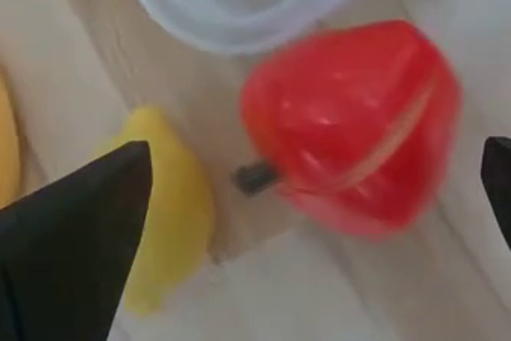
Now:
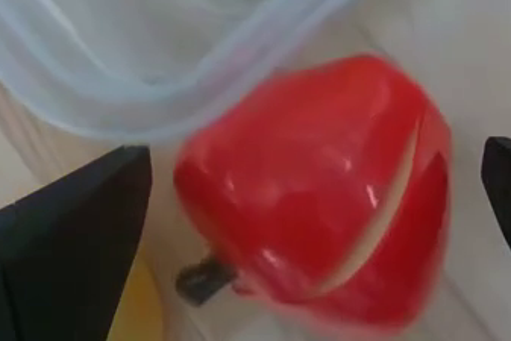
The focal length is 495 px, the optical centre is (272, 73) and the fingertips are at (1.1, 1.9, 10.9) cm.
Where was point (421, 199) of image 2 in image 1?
[426, 130]
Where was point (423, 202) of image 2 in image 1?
[429, 130]
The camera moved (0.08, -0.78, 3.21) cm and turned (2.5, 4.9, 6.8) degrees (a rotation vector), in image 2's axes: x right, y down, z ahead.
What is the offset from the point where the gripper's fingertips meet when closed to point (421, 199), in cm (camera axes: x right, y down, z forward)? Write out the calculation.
Same point in image 1: (426, 130)
Lens distortion: small
Without the rotation = (426, 130) rotated by (-2.5, -4.9, -6.8) degrees = (388, 135)
Disparity in y = 135 - 199 = -64 px
Pixels from centre = 135 - 73 = 62 px
Depth = (focal length · move down - pixels from centre · move ahead) / disparity = (495 · (-0.78) - 62 · 3.21) / (-64) = (-386.1 - 199.02) / (-64) = -585.12 / (-64) = 9.1 cm
Right of the camera = (x - centre x) · depth / focal length = (421 - 272) · 9.1 / 495 = 2.7 cm
Down from the camera = (y - centre y) · depth / focal length = (199 - 73) · 9.1 / 495 = 2.3 cm
From the fingertips = (right, down, depth) - fingertips = (2.7, 2.3, 9.1) - (1.1, 1.9, 10.9) = (1.6, 0.4, -1.8) cm
Would closing now pinch that exact spot? yes
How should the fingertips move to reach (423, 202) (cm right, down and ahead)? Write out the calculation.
Same point in image 1: (429, 130)
Lens distortion: small
Without the rotation = (429, 130) rotated by (-2.5, -4.9, -6.8) degrees = (391, 134)
Disparity in y = 134 - 202 = -68 px
Pixels from centre = 134 - 73 = 61 px
Depth = (focal length · move down - pixels from centre · move ahead) / disparity = (495 · (-0.78) - 61 · 3.21) / (-68) = (-386.1 - 195.81) / (-68) = -581.91 / (-68) = 8.6 cm
Right of the camera = (x - centre x) · depth / focal length = (423 - 272) · 8.6 / 495 = 2.6 cm
Down from the camera = (y - centre y) · depth / focal length = (202 - 73) · 8.6 / 495 = 2.2 cm
From the fingertips = (right, down, depth) - fingertips = (2.6, 2.2, 8.6) - (1.1, 1.9, 10.9) = (1.5, 0.3, -2.3) cm
Would closing now pinch that exact spot? yes
